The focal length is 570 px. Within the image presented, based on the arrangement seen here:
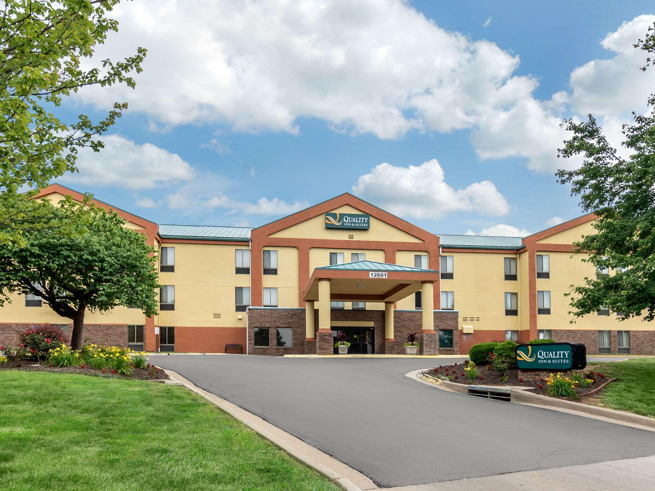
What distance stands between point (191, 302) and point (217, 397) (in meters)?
27.7

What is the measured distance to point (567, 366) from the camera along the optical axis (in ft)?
51.5

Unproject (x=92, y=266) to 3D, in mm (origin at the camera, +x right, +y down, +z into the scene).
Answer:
(-8728, 787, 21118)

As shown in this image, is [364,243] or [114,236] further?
[364,243]

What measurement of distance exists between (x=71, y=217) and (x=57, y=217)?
23cm

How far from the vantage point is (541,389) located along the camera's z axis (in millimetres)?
15119

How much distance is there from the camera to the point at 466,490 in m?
6.70

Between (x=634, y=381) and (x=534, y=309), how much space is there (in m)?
29.2

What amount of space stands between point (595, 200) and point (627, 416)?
33.2 feet

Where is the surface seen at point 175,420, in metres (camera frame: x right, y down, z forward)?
(-2.58, 2.97, 9.68)

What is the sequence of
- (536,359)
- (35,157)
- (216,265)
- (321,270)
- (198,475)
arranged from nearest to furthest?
1. (198,475)
2. (35,157)
3. (536,359)
4. (321,270)
5. (216,265)

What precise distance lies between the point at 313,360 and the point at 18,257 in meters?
13.9

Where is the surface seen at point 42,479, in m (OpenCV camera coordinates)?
(-3.00, 2.46, 5.96)

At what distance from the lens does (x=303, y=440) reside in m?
9.11

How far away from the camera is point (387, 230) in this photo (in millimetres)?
43141

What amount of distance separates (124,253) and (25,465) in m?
15.9

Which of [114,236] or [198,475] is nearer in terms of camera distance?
[198,475]

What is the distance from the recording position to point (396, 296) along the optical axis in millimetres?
38798

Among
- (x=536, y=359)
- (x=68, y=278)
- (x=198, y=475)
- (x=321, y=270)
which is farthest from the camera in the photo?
(x=321, y=270)

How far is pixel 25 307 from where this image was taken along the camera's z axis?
123 ft

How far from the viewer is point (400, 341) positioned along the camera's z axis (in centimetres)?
4027

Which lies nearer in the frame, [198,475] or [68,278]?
[198,475]

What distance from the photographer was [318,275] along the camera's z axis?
107 feet
